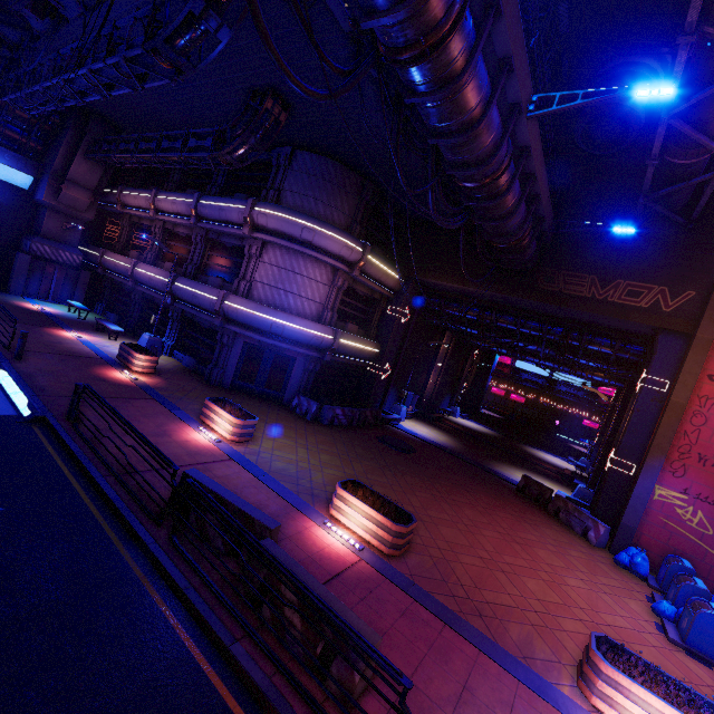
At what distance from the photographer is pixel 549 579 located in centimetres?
1012

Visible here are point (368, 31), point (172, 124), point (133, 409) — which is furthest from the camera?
point (172, 124)

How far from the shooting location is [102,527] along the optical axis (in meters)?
6.80

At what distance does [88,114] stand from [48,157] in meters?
4.55

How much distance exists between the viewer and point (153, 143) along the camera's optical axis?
18234 millimetres

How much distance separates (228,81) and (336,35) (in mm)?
6412

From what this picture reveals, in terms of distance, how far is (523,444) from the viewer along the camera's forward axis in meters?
33.5

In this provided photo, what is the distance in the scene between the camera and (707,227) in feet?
49.7

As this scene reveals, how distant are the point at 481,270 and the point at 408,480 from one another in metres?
12.2

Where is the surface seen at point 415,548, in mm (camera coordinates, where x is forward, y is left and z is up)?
(9383, -1539, -5029)

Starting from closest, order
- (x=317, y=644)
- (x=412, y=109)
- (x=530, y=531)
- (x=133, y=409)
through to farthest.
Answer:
1. (x=317, y=644)
2. (x=412, y=109)
3. (x=133, y=409)
4. (x=530, y=531)

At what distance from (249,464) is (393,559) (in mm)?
4995

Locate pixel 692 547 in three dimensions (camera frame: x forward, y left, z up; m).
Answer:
(12.63, -11.86, -6.73)

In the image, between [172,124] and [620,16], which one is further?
[172,124]

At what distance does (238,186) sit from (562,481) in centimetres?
2709

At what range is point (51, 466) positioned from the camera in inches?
316

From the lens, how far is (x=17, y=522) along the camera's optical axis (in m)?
6.25

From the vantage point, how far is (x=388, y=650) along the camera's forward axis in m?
5.98

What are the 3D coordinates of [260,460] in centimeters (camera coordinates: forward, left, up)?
(1146, 310, -331)

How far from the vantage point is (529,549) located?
11.6 metres

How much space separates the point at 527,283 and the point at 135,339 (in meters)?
23.2

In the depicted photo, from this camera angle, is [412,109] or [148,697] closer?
[148,697]

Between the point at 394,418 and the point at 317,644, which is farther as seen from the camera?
the point at 394,418
